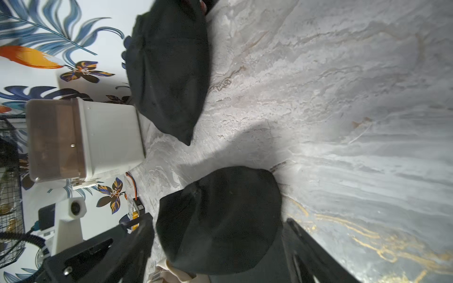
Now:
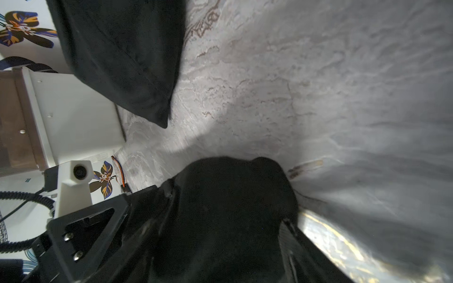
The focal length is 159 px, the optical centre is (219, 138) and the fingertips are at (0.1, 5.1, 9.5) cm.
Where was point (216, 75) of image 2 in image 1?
[228, 113]
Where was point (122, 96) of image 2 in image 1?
[167, 123]
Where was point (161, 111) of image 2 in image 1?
[189, 133]
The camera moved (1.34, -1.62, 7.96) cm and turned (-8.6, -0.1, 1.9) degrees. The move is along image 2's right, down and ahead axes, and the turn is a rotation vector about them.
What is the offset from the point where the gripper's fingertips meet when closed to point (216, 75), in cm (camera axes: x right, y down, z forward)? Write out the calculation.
Same point in image 1: (228, 113)
Lens distortion: small
With the camera's turn undone = (228, 113) rotated by (8.6, 0.1, -1.9) degrees = (227, 87)
Shift in y = 87 - 75 = 12 px
Pixels from centre = 87 - 138 = -51 px
Depth = (focal length · move down - pixels from centre · move ahead) / shift = (159 · (-1.62) - (-51) · 7.96) / 12 = (-257.58 - (-405.96)) / 12 = 148.38 / 12 = 12.4 cm
Right of the camera ≈ -0.2 cm
Down from the camera ≈ -4.6 cm
From the fingertips = (right, down, depth) - fingertips = (-0.2, -4.6, 12.4) - (0.1, 5.1, 9.5) = (-0.3, -9.7, 2.9) cm
Would the fingertips close on that exact spot? no
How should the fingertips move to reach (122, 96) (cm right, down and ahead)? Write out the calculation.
Same point in image 1: (167, 123)
Lens distortion: small
With the camera's turn undone = (167, 123) rotated by (8.6, 0.1, -1.9) degrees = (165, 100)
Shift in x = 165 - 122 = 43 px
Pixels from centre = 165 - 219 = -54 px
Depth = (focal length · move right - pixels from centre · move ahead) / shift = (159 · 1.34 - (-54) · 7.96) / 43 = (213.06 - (-429.84)) / 43 = 642.9 / 43 = 15.0 cm
Right of the camera ≈ -9.2 cm
Down from the camera ≈ -3.7 cm
From the fingertips = (right, down, depth) - fingertips = (-9.2, -3.7, 15.0) - (0.1, 5.1, 9.5) = (-9.3, -8.8, 5.5) cm
Would the fingertips close on that exact spot? no
